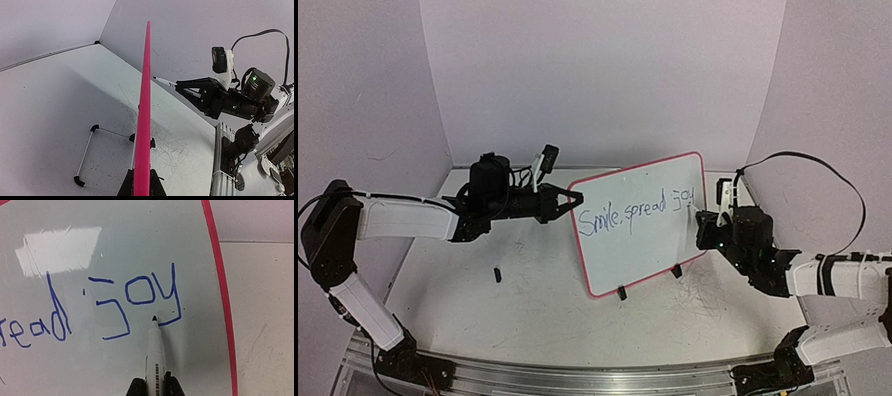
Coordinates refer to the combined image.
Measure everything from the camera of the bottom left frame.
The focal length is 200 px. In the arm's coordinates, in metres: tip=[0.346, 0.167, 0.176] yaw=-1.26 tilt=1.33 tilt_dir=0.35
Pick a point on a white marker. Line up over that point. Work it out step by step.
White marker: pixel (156, 349)
Going straight down, the gripper lands at: (158, 386)
Gap right in the picture ≈ 0.000 m
Gap up in the picture ≈ 0.023 m
Picture right, in the arm's axes = (cos(yaw), sin(yaw)) = (cos(-1.26), sin(-1.26)) = (0.306, -0.952)
Picture up, in the arm's axes = (-sin(yaw), cos(yaw)) = (0.952, 0.306)
Move = gap right · picture right + gap up · picture up = 0.000 · (0.306, -0.952) + 0.023 · (0.952, 0.306) = (0.022, 0.007) m
New position = tip + move = (0.346, 0.167) + (0.022, 0.007) = (0.368, 0.174) m
Length of the move = √(0.022² + 0.007²) = 0.023 m
Lined up to begin with (within 0.02 m)? 0.023 ≥ 0.02, so no
